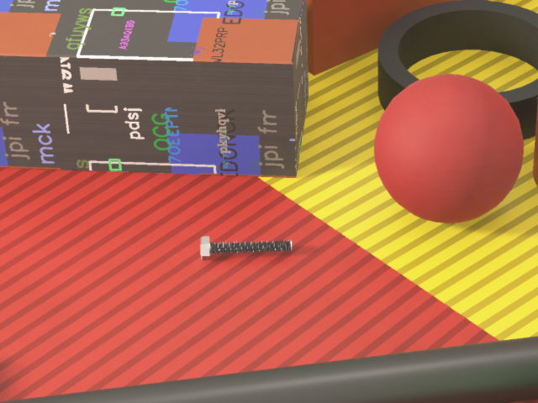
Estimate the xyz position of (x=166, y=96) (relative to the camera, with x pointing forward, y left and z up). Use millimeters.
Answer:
(824, 47, 48)

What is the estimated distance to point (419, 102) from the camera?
2.563ft

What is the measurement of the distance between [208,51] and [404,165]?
10.7 centimetres

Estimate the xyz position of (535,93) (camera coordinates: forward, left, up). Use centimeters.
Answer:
(85.3, -12.6, 5.1)

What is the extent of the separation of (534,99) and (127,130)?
19.3cm

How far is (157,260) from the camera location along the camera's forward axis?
0.801 m

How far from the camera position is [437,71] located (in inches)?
35.99

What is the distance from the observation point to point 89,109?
833 millimetres

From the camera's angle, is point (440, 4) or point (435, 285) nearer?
point (435, 285)

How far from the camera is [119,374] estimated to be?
0.743 metres

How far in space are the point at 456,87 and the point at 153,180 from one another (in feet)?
0.512

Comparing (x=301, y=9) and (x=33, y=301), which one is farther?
(x=301, y=9)

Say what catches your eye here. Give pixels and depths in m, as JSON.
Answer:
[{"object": "ball", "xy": [449, 149], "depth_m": 0.771}]

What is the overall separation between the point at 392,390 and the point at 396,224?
0.132 meters

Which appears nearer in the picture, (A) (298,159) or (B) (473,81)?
(B) (473,81)

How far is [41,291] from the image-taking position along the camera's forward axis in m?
0.787

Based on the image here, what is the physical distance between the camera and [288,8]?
84.2 cm

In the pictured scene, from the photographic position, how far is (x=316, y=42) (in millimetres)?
903
